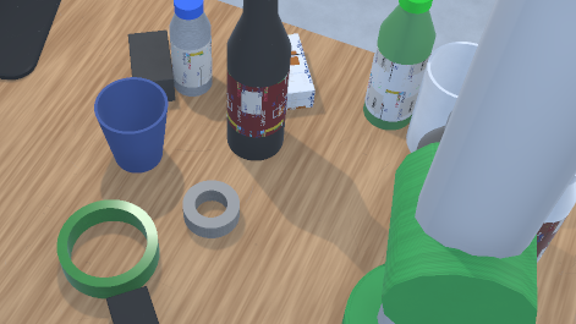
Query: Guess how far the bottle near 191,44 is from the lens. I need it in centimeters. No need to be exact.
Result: 83 centimetres
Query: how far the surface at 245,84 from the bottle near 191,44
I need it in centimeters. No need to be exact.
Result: 11 centimetres
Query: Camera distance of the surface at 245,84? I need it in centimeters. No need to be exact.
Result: 75 centimetres
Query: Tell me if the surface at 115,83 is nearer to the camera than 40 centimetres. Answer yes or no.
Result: no
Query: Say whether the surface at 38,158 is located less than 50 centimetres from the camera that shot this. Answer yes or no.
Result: no
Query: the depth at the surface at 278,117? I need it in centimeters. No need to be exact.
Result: 80 centimetres
